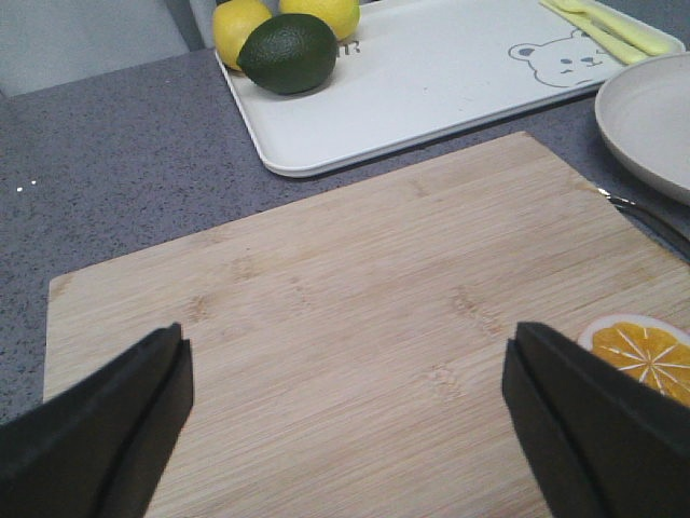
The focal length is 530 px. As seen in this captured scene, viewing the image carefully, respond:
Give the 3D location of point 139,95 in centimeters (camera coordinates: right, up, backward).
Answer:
(-20.1, 13.6, -51.8)

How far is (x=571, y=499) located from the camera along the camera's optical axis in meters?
0.086

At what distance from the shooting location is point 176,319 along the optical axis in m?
0.288

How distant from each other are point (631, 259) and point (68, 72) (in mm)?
544

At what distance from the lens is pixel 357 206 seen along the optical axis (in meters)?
0.344

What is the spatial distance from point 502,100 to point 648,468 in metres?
0.406

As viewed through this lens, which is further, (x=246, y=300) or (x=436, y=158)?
(x=436, y=158)

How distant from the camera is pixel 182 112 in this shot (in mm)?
485

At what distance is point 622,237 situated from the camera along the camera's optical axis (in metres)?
0.303

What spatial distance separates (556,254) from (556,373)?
0.225 meters

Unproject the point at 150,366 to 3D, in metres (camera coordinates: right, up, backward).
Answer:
(-0.034, -0.023, -0.093)

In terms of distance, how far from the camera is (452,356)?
257 mm

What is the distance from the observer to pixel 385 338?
268mm

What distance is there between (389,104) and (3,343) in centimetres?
32.8

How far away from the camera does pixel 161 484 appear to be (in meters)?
0.225

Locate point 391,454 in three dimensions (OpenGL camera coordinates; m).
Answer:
(0.019, -0.093, -0.225)

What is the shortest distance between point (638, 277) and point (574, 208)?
0.197 ft

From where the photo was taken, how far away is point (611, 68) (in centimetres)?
45.8

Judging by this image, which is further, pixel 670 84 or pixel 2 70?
pixel 2 70

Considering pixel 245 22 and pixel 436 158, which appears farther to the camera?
pixel 245 22

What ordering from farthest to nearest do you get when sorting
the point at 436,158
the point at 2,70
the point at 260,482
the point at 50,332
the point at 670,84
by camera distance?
1. the point at 2,70
2. the point at 670,84
3. the point at 436,158
4. the point at 50,332
5. the point at 260,482

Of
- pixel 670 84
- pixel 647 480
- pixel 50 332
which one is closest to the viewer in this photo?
pixel 647 480

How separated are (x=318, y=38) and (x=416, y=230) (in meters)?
0.217
